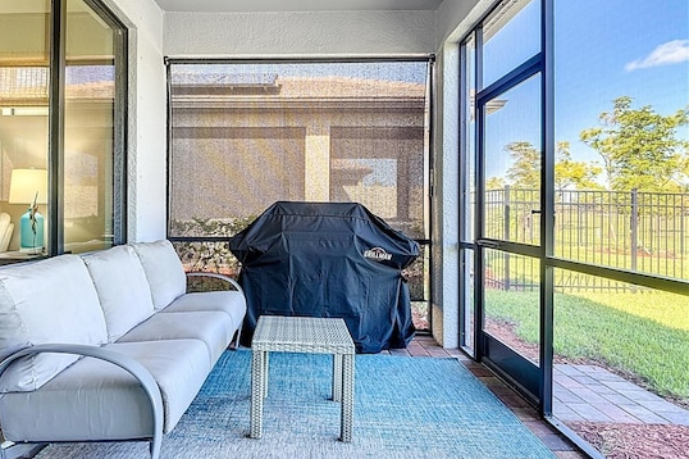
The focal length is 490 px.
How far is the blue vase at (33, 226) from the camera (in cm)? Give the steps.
Opposite edges: (31, 207), (32, 249)
True span ~ 21.6 cm
Apparent span = sqrt((32 - 31)**2 + (249 - 207)**2) = 42 px
Depth = focal length * true span / apparent span = 490 * 21.6 / 42 = 252.0 cm
